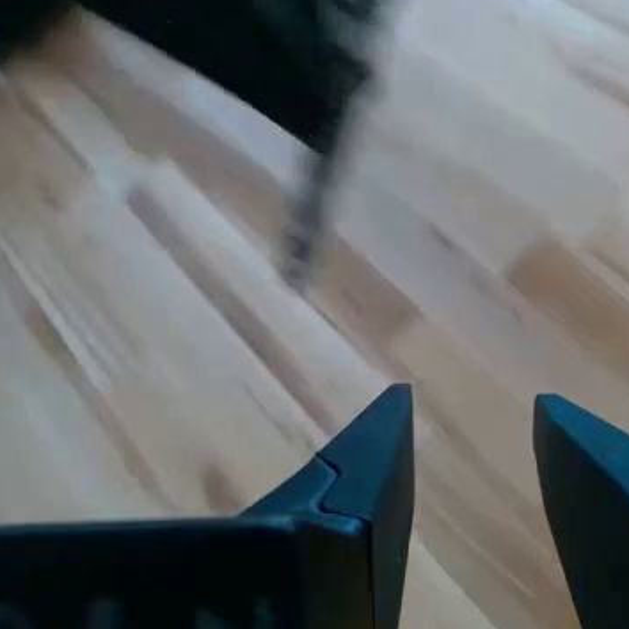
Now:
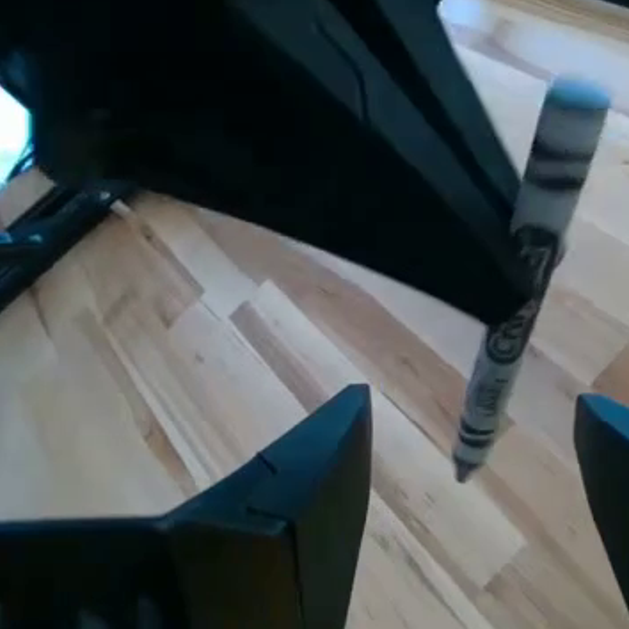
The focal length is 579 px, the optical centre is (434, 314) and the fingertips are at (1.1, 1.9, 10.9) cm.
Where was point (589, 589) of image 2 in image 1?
[486, 474]
